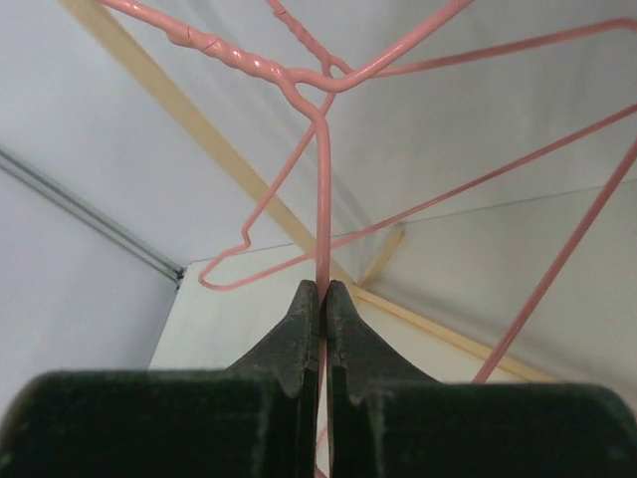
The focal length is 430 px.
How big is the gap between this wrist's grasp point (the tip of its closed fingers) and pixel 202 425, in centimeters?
11.9

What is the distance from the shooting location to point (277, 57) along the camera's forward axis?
523 mm

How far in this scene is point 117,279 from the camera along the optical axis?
95.4 cm

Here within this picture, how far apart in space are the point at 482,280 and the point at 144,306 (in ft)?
2.472

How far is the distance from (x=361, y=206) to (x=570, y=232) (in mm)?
319

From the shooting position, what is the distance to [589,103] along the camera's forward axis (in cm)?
49.7

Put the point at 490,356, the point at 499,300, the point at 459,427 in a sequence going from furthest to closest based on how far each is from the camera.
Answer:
the point at 499,300
the point at 490,356
the point at 459,427

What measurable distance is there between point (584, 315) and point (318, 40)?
46.2cm

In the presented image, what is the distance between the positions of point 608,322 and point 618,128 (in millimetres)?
238

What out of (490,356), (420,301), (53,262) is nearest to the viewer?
(490,356)

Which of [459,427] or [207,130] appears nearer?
[459,427]

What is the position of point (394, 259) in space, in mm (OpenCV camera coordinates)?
(128, 34, 718)

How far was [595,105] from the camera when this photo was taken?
0.497 m

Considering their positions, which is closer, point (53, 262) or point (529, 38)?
point (529, 38)

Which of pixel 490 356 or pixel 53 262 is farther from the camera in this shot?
pixel 53 262

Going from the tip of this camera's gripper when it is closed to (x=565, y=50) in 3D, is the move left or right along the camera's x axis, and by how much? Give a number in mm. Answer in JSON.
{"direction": "right", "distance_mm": 264}

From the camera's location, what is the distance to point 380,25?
46.7 centimetres

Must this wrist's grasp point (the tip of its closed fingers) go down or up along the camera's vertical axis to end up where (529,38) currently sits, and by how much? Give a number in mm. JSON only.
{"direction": "up", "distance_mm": 231}

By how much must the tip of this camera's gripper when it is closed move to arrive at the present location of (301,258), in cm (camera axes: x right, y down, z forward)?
(-3.5, 2.0, 66.3)

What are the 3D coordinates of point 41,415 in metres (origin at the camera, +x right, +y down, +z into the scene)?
(-0.021, 0.013, 0.032)

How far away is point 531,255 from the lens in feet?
1.953

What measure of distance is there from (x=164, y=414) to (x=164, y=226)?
0.932m

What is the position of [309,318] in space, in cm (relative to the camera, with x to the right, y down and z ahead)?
(-0.2, 1.9, 10.6)

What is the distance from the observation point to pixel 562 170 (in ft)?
1.928

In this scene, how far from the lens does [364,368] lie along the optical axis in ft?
0.251

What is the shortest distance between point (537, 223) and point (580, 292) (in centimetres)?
12.4

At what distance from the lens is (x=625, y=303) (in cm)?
49.9
